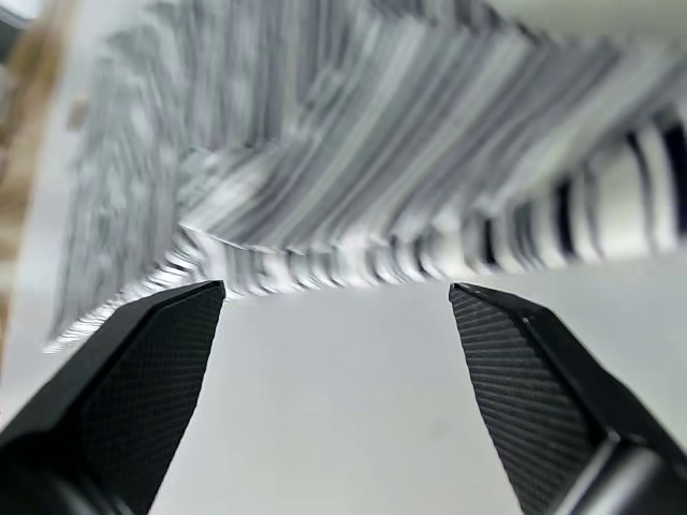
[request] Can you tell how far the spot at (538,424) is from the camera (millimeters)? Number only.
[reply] 60
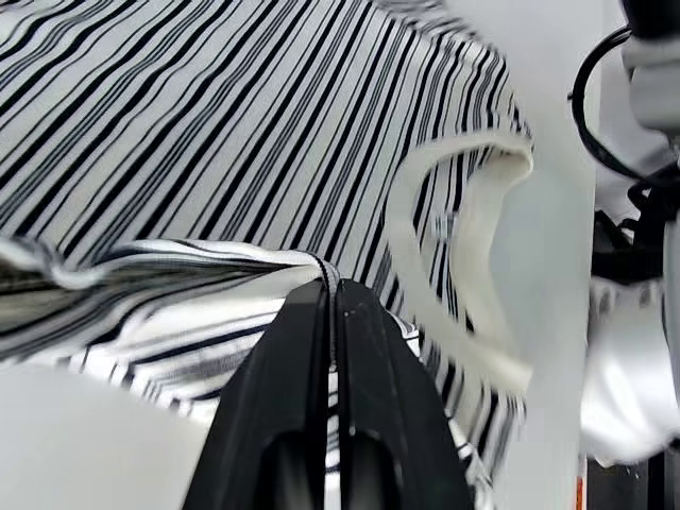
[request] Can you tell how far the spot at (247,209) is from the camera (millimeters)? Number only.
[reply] 161
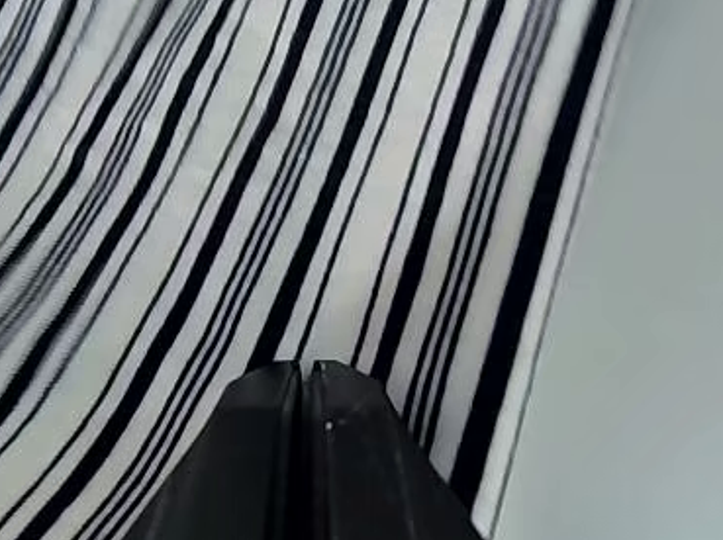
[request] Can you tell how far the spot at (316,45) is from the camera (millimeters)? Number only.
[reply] 131
